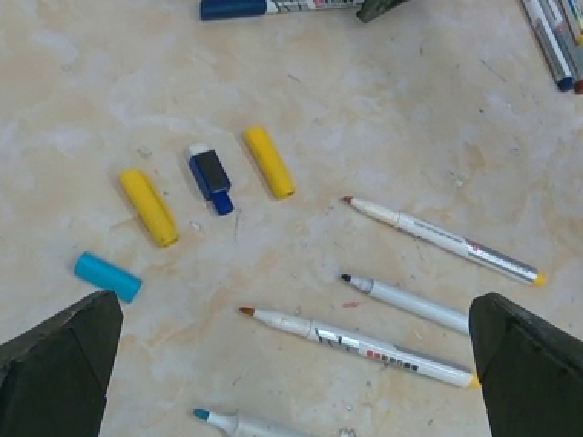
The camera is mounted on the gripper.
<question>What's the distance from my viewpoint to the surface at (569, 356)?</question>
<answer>0.099 metres</answer>
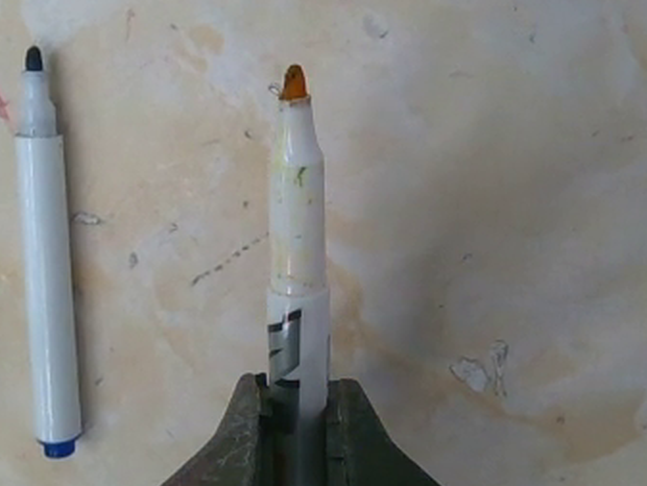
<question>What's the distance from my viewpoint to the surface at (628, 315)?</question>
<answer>0.142 metres</answer>
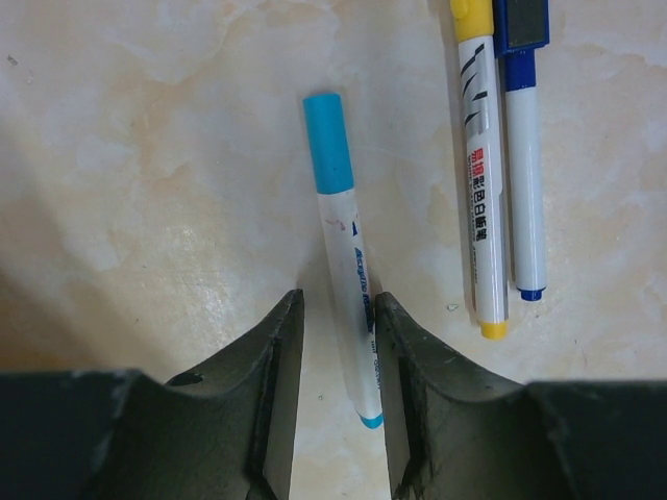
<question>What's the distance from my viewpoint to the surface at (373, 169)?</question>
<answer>0.139 metres</answer>
